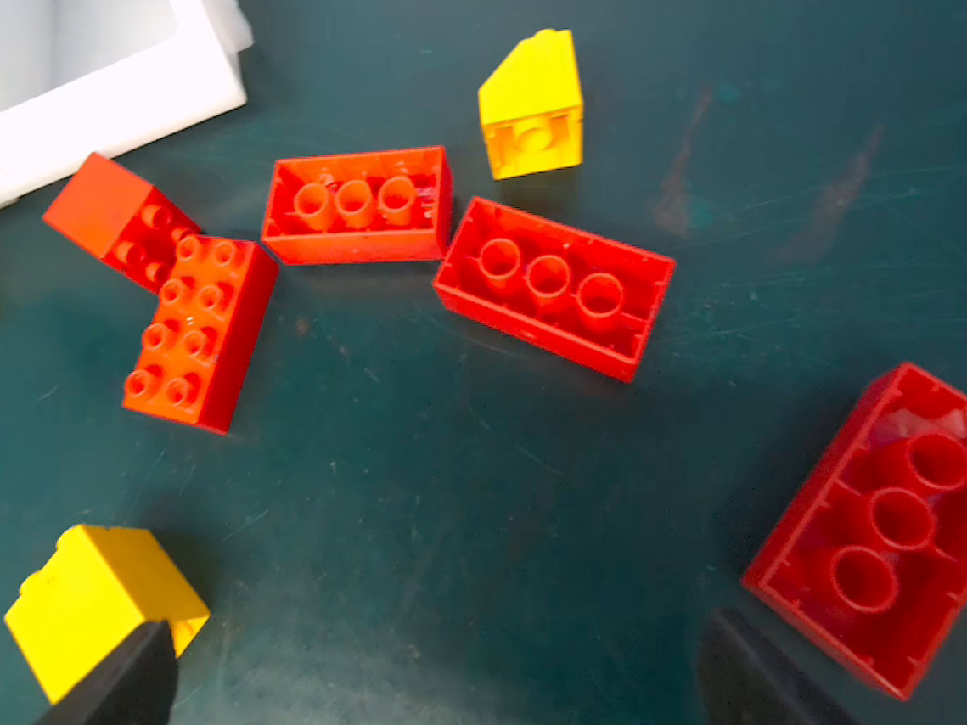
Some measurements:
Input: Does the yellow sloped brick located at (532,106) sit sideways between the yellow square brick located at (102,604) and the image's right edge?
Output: yes
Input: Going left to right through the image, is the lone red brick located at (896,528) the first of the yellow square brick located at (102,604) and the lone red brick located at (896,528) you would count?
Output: no
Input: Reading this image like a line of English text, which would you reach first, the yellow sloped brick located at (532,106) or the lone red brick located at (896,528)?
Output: the yellow sloped brick
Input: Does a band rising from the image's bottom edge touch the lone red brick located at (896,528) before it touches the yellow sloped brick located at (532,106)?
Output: yes
